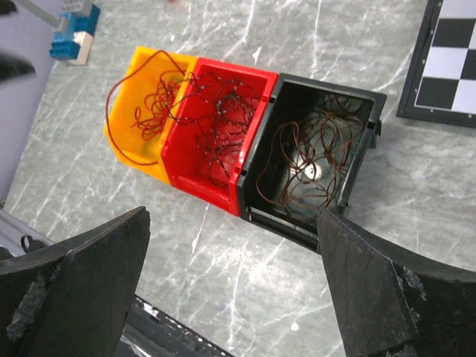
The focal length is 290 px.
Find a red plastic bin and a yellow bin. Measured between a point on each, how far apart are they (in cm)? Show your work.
Red plastic bin: pixel (212, 181), depth ≈ 43.4 cm
Yellow bin: pixel (141, 85), depth ≈ 45.4 cm
Offset across the image ≈ 18.8 cm
Depth offset = 45.4 − 43.4 = 2.0 cm
Distance = √(offset across the image² + depth offset²) = √(18.8² + 2.0²) = 18.9 cm
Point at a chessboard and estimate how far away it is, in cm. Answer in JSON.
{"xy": [439, 94], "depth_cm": 32.0}
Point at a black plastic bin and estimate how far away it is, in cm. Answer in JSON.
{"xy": [298, 96], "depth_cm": 35.5}
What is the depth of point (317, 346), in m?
0.346
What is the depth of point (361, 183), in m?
0.356
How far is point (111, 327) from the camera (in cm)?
10.7
